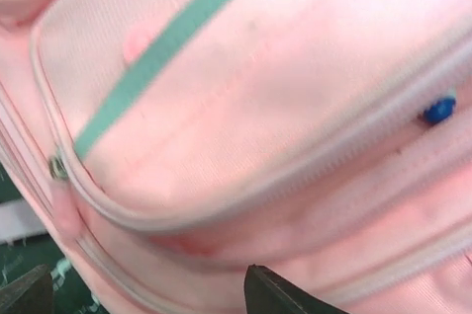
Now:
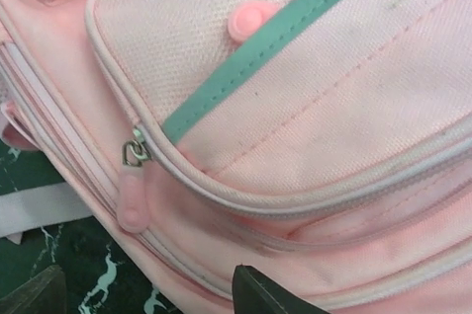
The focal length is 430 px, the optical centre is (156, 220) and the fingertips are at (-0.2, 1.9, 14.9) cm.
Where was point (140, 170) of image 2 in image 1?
[65, 184]
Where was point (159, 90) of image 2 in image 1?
[74, 111]
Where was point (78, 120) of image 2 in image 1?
[30, 138]
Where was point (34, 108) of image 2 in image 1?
out of view
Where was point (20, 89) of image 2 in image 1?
out of view
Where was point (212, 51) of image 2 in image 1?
[110, 74]
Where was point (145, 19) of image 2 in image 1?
[68, 47]
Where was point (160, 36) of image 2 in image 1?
[78, 61]
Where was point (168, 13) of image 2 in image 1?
[84, 39]
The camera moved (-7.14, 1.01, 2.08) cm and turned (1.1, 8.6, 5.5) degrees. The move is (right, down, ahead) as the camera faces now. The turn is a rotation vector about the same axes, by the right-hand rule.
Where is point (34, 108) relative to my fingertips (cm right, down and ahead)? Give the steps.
Match in image 1: out of view, so can't triangulate
Depth ≈ 19.2 cm
Right of the camera = (x - centre x) · depth / focal length = (34 - 156) · 19.2 / 430 = -5.4 cm
Down from the camera = (y - centre y) · depth / focal length = (108 - 220) · 19.2 / 430 = -5.0 cm
From the fingertips = (right, down, depth) - fingertips = (-5.4, -5.0, 19.2) - (-0.2, 1.9, 14.9) = (-5.2, -6.9, 4.3) cm
Is that point where the fingertips would close? no
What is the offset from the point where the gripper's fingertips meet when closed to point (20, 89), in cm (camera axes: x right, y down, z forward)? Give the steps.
Match in image 1: out of view, so can't triangulate
Depth ≈ 19.4 cm
Right of the camera = (x - centre x) · depth / focal length = (20 - 156) · 19.4 / 430 = -6.1 cm
Down from the camera = (y - centre y) · depth / focal length = (89 - 220) · 19.4 / 430 = -5.9 cm
From the fingertips = (right, down, depth) - fingertips = (-6.1, -5.9, 19.4) - (-0.2, 1.9, 14.9) = (-5.9, -7.8, 4.5) cm
Is that point where the fingertips would close? no
